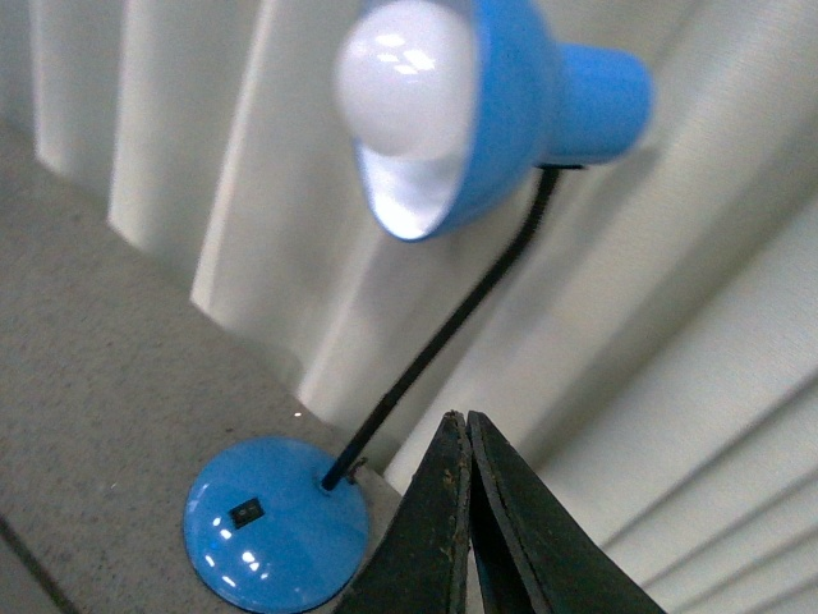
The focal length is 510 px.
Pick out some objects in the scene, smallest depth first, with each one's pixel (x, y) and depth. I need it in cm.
blue desk lamp: [447, 105]; 17.7 cm
white curtain: [44, 87]; 55.1 cm

